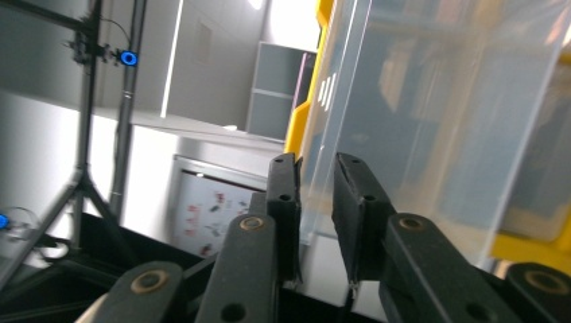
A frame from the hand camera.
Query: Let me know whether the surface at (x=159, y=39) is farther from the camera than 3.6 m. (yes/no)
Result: no
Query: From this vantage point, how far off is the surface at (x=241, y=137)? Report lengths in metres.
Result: The camera is 1.90 m from the surface at (x=241, y=137).
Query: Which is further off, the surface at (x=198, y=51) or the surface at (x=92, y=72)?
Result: The more distant is the surface at (x=198, y=51).
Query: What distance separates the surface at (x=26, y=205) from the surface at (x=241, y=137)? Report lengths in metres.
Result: They're about 1.37 m apart.
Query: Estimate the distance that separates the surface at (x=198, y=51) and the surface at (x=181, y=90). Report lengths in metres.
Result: ~0.37 m
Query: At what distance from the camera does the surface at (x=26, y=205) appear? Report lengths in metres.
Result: It's about 1.77 m away.
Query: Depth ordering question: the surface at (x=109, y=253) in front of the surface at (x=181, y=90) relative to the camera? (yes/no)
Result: yes
